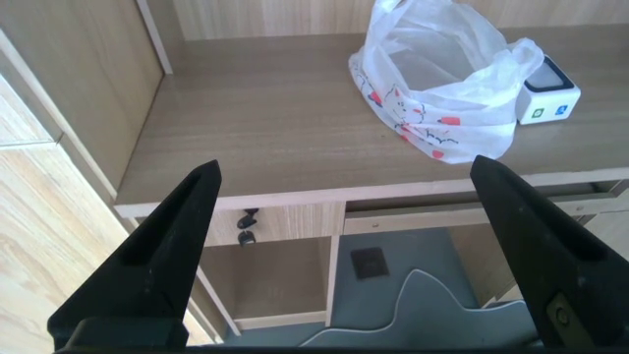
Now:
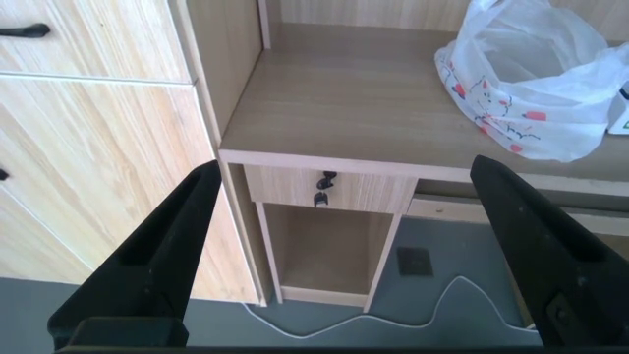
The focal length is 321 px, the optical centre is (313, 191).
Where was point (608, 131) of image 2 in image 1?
[520, 122]
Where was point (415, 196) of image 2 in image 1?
[347, 216]
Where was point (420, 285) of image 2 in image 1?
[377, 286]
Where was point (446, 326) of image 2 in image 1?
[408, 323]
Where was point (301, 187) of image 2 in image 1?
[223, 228]
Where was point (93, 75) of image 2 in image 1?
out of view
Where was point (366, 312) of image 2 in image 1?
[328, 326]
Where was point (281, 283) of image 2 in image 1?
[234, 317]
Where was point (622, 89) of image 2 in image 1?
[526, 82]
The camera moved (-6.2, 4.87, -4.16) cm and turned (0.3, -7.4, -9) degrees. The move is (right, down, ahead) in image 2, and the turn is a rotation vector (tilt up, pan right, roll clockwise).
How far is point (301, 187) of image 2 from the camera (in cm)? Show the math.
In image 1: (223, 228)
Lens distortion: small
With the camera's turn undone = (223, 228) rotated by (-0.3, 7.4, 9) degrees = (262, 218)
Parallax in x = 262 - 301 = -39 px
Pixels from centre = 262 - 313 = -51 px
Depth = (focal length * move right - pixels from centre * move ahead) / parallax = (321 * (-6.2) - (-51) * (-4.16)) / (-39) = (-1990.2 - 212.16) / (-39) = -2202.36 / (-39) = 56.5 cm
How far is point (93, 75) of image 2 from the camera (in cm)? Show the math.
In image 1: out of view, so can't triangulate
Depth by eye ≈ 41.8 cm
